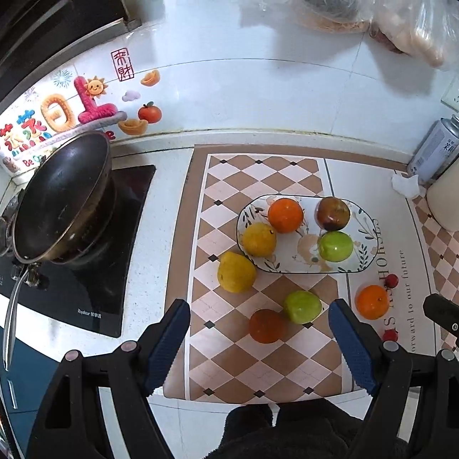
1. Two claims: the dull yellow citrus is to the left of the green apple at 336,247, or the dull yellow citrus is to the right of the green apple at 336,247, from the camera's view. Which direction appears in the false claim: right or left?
right
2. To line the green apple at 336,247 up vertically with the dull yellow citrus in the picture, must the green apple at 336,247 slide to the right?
no
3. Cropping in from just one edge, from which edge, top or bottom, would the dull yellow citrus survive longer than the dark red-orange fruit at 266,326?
bottom
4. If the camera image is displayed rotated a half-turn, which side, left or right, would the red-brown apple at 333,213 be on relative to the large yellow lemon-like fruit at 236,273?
left
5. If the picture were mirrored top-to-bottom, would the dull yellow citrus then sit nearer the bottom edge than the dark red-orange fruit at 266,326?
yes
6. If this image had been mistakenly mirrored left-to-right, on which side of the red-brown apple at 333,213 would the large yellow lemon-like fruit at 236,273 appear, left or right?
right
